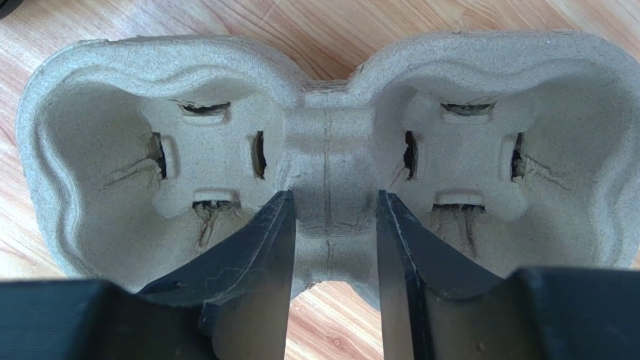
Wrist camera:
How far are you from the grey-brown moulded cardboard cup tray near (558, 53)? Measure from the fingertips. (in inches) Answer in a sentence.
The distance separating the grey-brown moulded cardboard cup tray near (558, 53) from the fingertips is 3.4 in.
